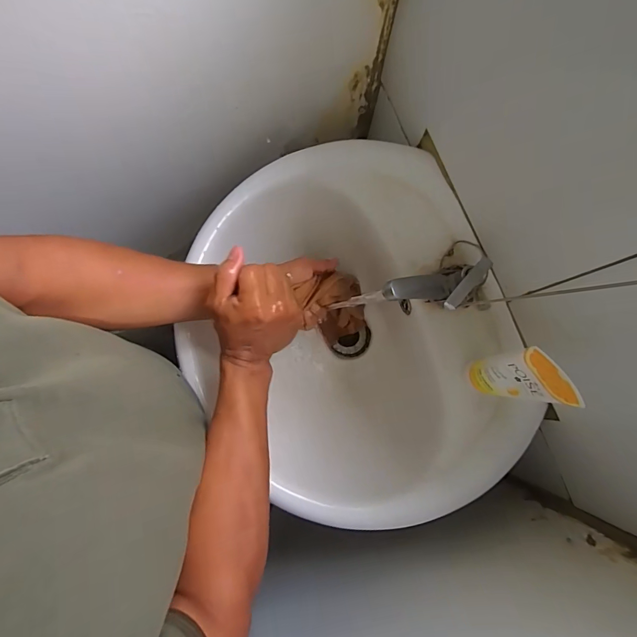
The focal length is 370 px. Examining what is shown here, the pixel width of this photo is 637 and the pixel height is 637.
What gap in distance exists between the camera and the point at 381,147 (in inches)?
19.49

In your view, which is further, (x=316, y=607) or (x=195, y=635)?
(x=316, y=607)

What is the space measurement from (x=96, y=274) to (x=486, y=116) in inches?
24.30

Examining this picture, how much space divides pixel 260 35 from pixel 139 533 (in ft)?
1.626

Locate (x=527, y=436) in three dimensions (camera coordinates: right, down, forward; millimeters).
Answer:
(242, 136, 431)

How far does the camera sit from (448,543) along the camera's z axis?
1.556 feet

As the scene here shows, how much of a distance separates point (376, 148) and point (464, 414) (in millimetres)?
368

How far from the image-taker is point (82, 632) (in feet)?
0.521

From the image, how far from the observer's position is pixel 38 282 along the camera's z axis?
1.019 feet

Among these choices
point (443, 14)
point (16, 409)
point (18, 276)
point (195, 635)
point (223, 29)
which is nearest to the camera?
point (16, 409)

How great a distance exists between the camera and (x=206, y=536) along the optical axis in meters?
0.302

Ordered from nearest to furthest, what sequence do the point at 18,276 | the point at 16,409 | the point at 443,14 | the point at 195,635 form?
the point at 16,409 → the point at 195,635 → the point at 18,276 → the point at 443,14

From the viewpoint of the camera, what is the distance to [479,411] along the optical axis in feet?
1.564

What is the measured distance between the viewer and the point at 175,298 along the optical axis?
39.2cm

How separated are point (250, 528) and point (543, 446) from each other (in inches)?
15.38

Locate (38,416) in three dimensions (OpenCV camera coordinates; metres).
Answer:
(-0.150, 0.052, 0.201)

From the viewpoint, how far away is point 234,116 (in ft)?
1.657

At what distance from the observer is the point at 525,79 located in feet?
1.852

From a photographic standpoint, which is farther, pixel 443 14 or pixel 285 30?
pixel 443 14

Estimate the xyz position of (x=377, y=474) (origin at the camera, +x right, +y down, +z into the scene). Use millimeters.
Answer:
(72, 191, 457)

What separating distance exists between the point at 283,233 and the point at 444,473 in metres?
0.375

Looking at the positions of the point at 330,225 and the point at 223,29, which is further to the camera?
the point at 330,225

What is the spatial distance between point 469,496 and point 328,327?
30.0 cm
